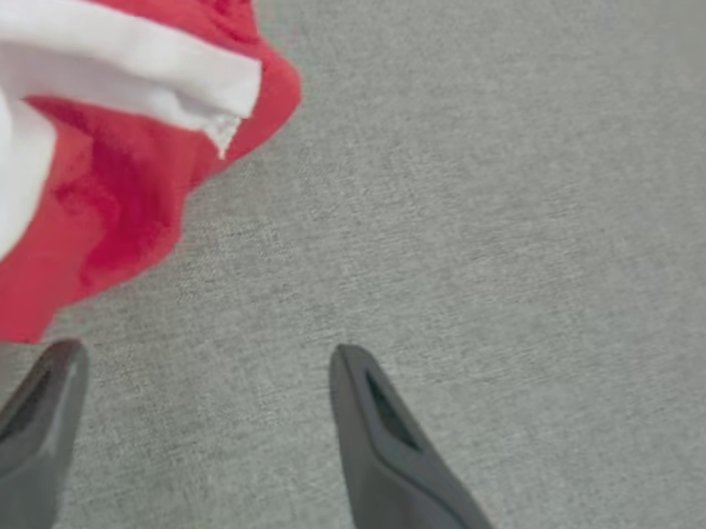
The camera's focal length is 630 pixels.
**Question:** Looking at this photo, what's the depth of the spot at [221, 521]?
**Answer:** 5.1 in

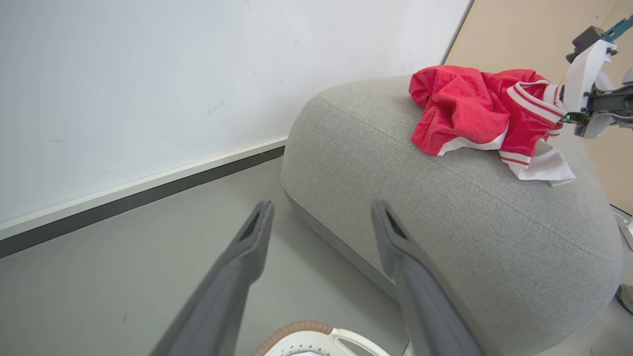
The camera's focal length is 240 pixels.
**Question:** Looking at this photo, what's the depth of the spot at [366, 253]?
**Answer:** 17.5 in

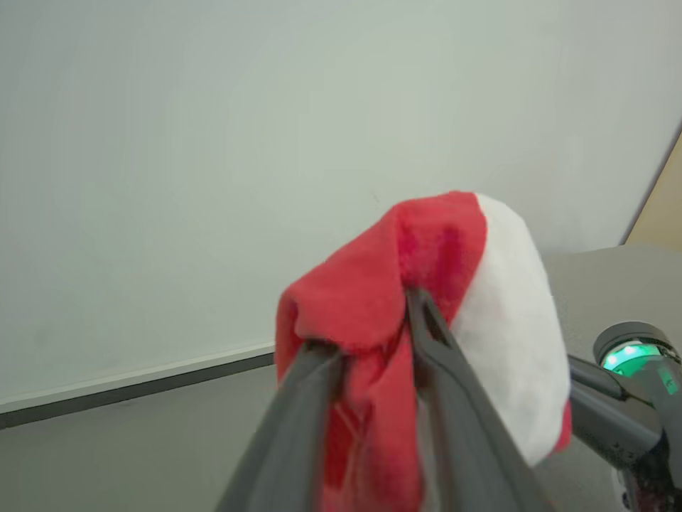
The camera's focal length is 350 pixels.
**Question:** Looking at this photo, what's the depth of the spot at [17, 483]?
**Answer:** 22.7 in

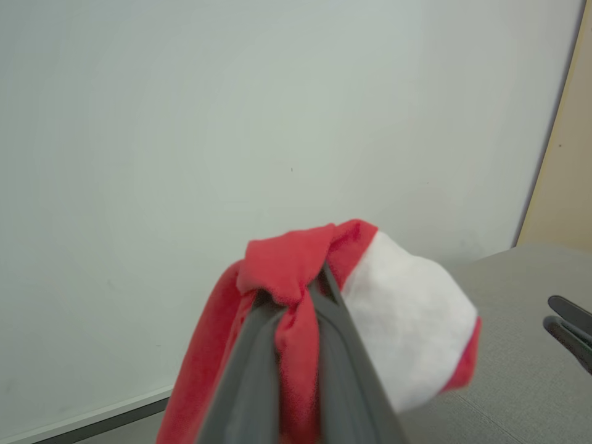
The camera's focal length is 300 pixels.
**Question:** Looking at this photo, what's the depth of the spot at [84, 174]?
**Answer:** 20.1 in

